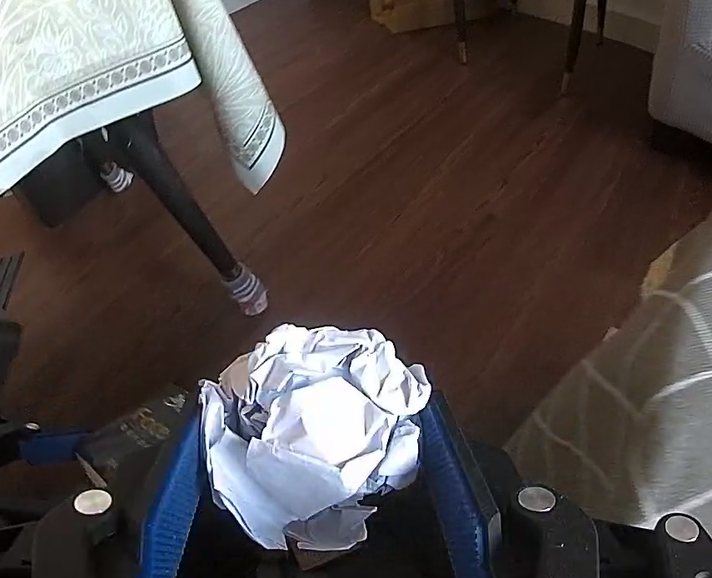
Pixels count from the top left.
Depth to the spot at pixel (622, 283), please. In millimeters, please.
Roughly 772 millimeters.

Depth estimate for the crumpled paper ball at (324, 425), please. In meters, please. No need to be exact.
Roughly 0.10 meters.

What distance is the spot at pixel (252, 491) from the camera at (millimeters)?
Roughly 99 millimeters.

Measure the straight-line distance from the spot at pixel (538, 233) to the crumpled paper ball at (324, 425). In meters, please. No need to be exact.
Roughly 0.84 meters.

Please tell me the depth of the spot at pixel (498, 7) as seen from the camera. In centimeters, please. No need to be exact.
Roughly 147 centimeters.

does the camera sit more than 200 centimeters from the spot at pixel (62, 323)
No.

